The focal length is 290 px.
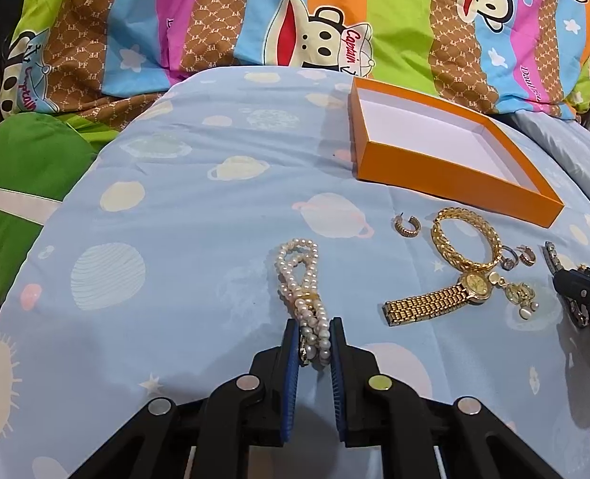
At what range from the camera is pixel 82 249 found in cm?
14.5

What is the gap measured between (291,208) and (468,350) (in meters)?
0.134

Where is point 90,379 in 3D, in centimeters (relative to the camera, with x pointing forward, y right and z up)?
(9.7, -9.5, -6.2)

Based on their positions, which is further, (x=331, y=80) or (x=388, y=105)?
(x=331, y=80)

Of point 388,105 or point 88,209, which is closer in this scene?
point 88,209

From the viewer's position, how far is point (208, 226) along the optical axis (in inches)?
6.59

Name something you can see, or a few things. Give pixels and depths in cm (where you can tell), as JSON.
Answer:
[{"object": "green cushion", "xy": [14, 185]}, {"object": "small gold clasp", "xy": [313, 297], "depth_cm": 13.5}]

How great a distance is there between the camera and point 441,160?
0.614 ft

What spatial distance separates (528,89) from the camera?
0.489 metres

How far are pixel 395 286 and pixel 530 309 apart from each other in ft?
0.338

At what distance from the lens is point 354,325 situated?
0.133 m

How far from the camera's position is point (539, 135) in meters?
0.404

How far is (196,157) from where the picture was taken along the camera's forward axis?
216 mm

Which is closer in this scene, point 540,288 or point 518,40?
point 540,288

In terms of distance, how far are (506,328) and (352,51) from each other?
543 mm

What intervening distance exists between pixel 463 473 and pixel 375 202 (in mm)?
176

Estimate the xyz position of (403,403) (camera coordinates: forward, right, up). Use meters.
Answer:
(0.061, 0.027, -0.041)

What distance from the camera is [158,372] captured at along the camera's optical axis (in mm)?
107
